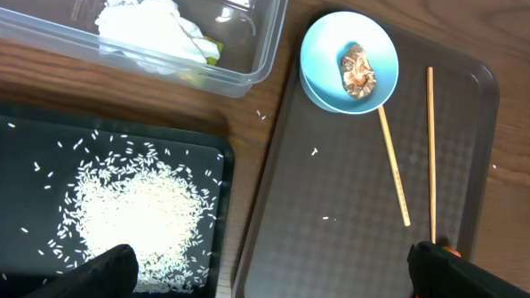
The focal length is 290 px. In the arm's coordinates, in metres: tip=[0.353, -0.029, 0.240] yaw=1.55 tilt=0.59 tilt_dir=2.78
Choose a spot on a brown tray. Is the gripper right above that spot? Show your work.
Brown tray: at (343, 254)
Going straight down, the gripper lands at: (226, 204)
Error right in the image ≈ 0.145 m
Error up in the image ≈ -0.063 m
Image right, in the arm's axes = (cos(yaw), sin(yaw)) = (cos(1.55), sin(1.55)) = (0.021, 1.000)
Image up, in the arm's axes = (-sin(yaw), cos(yaw)) = (-1.000, 0.021)
Move = error right · image right + error up · image up = 0.145 · (0.021, 1.000) + (-0.063) · (-1.000, 0.021) = (0.066, 0.144) m
Goal = tip + move = (0.353, -0.029) + (0.066, 0.144) = (0.419, 0.115) m
Distance to move = √(0.066² + 0.144²) = 0.158 m
Lined up (within 0.02 m)? 0.158 ≥ 0.02, so no
